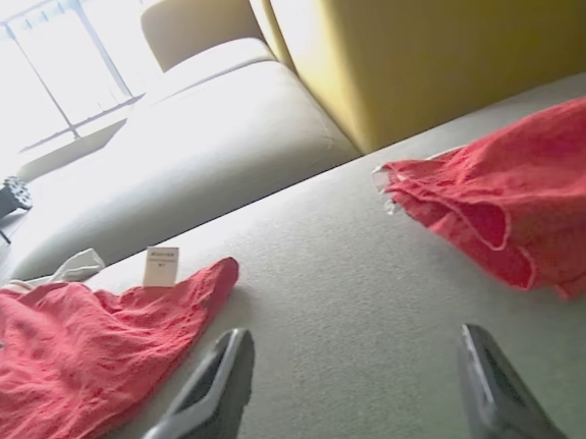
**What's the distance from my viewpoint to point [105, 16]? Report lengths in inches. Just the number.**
125.7

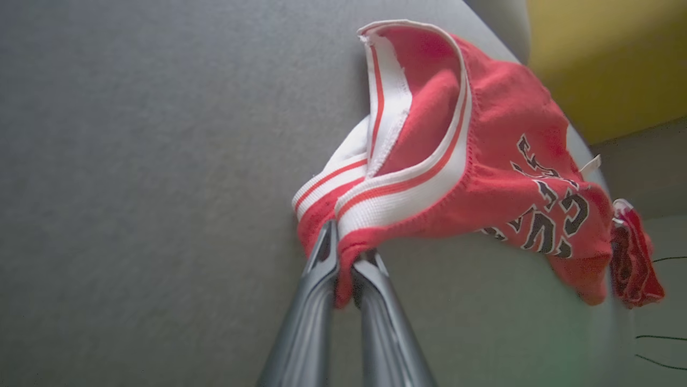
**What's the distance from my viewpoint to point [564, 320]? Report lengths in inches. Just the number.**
10.6

